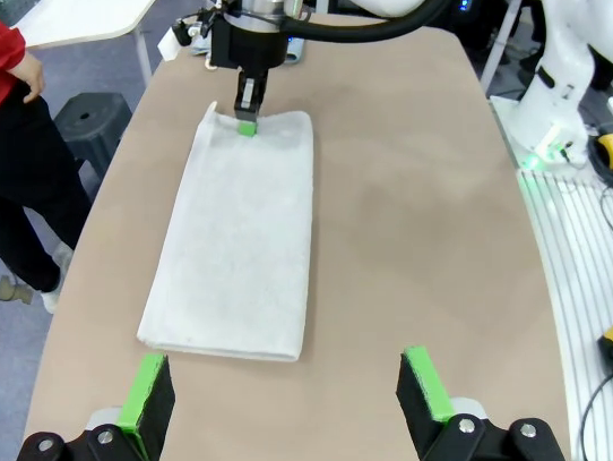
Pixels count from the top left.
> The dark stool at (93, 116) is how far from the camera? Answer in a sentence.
From where the picture was taken, the dark stool at (93, 116) is about 1.280 meters away.
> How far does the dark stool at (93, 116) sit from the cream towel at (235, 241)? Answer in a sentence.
The direct distance between the cream towel at (235, 241) and the dark stool at (93, 116) works out to 1.129 meters.
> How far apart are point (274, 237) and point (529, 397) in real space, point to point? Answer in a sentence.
The direct distance between point (274, 237) and point (529, 397) works out to 0.350 meters.
